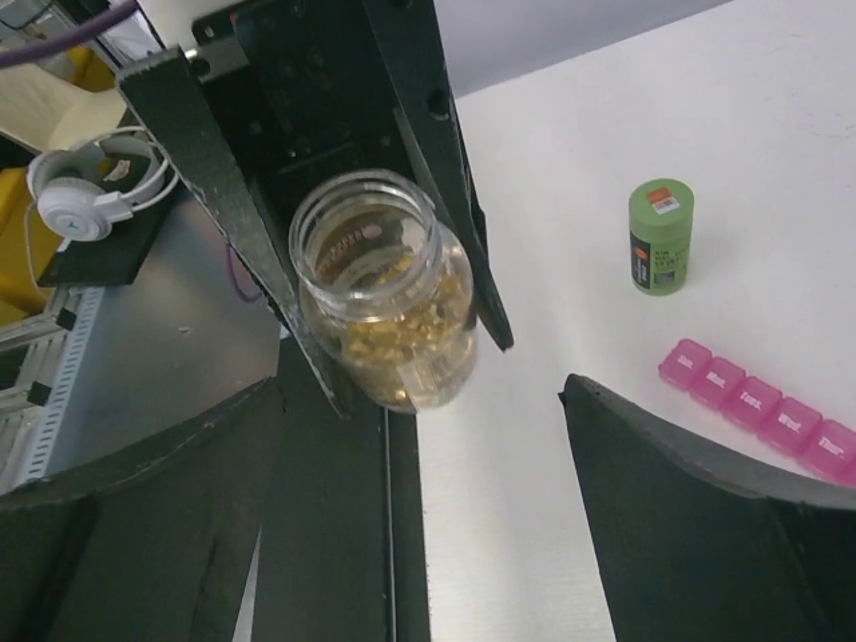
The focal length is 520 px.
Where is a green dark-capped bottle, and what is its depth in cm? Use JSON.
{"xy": [661, 236], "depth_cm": 41.7}
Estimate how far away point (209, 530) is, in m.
0.10
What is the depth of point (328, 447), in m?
0.53
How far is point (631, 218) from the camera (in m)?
0.43
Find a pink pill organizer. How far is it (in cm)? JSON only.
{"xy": [763, 408], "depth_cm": 39.3}
